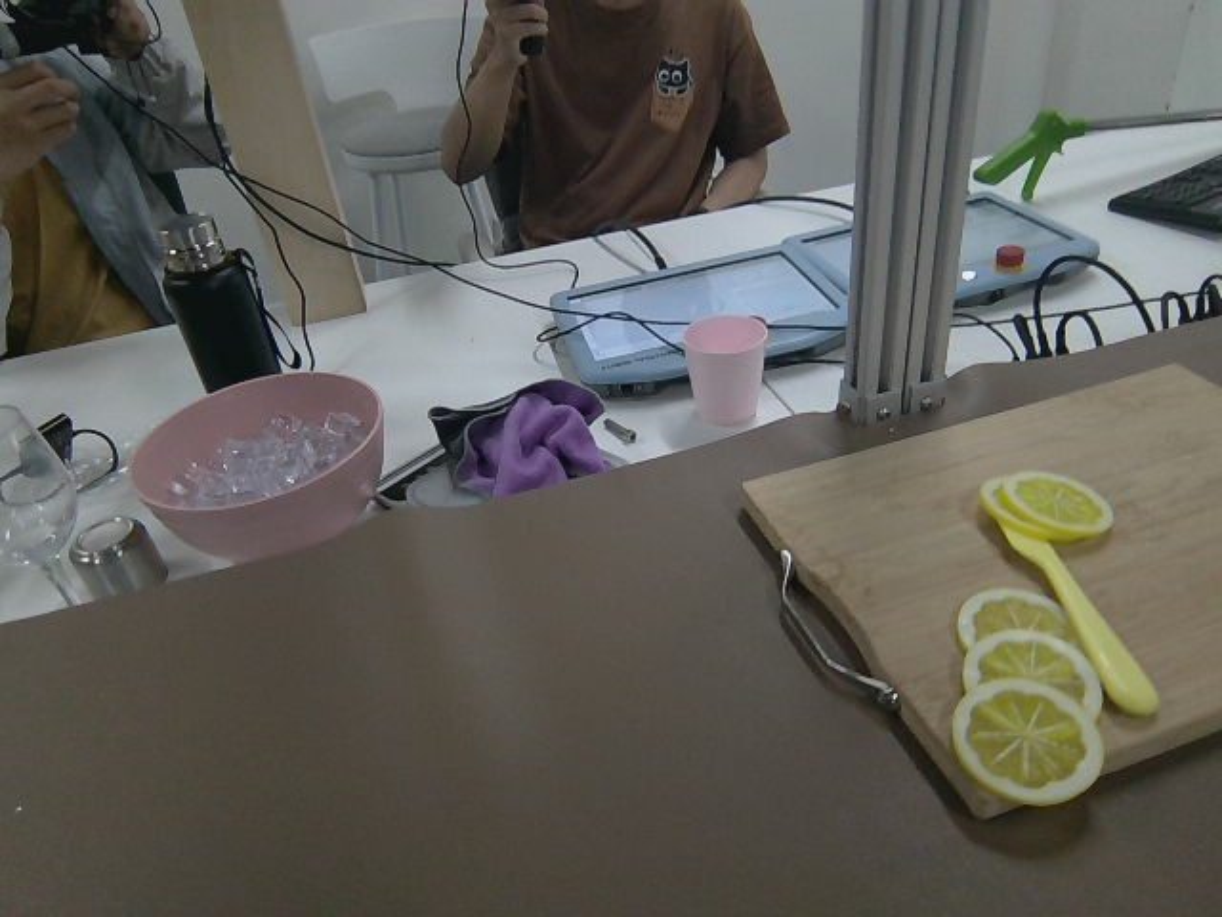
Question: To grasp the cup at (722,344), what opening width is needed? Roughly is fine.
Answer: Roughly 6 cm

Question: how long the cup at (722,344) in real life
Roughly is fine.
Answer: Roughly 10 cm

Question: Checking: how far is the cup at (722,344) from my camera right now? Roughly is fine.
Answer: Roughly 80 cm

